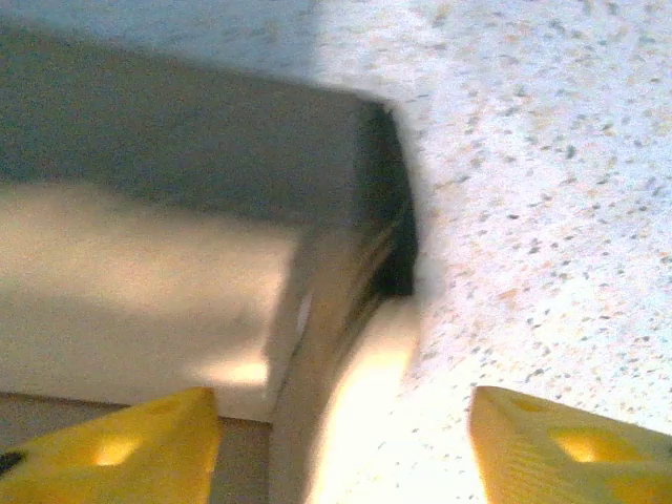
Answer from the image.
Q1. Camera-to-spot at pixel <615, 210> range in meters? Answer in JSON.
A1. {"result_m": 0.147}

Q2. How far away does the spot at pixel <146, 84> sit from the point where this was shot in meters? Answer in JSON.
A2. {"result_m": 0.149}

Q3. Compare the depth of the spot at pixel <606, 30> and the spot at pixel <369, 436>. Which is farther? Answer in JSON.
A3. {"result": "spot at pixel <369, 436>"}

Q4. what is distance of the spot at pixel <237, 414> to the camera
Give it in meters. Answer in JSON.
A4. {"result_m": 0.190}

